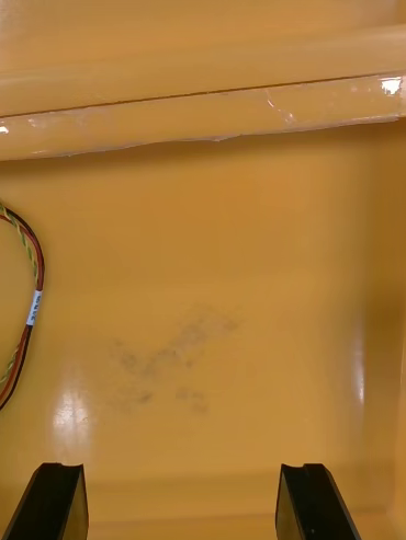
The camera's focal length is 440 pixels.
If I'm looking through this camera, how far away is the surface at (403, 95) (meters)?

approx. 0.155 meters

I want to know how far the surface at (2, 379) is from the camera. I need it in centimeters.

approx. 27.0 centimeters

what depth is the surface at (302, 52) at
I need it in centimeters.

approx. 15.0 centimeters

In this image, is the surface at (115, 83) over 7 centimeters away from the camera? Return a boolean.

true

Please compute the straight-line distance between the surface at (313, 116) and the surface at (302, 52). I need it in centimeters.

approx. 2.2 centimeters

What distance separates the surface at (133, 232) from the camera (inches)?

approx. 9.4 inches

